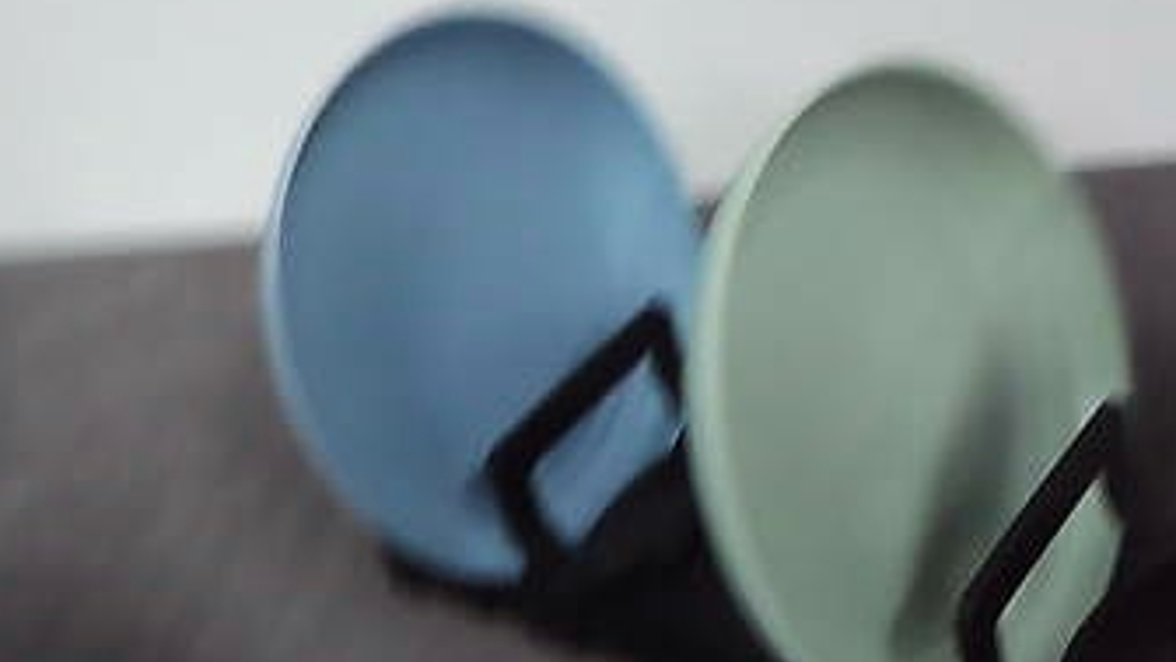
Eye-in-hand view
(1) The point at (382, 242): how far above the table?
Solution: 13.7 cm
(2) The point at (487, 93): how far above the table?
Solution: 15.9 cm
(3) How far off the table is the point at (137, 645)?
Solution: 0.0 cm
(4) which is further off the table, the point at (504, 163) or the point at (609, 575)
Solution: the point at (504, 163)
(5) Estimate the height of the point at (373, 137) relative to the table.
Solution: 17.0 cm
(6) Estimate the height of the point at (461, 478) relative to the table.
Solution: 5.3 cm
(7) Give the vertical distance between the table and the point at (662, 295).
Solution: 6.3 cm
